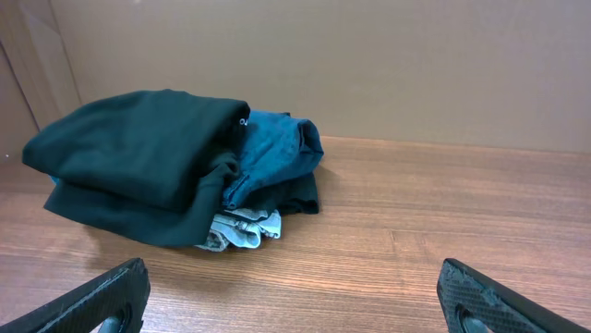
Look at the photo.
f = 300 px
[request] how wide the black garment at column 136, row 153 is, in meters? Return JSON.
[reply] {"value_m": 0.215}
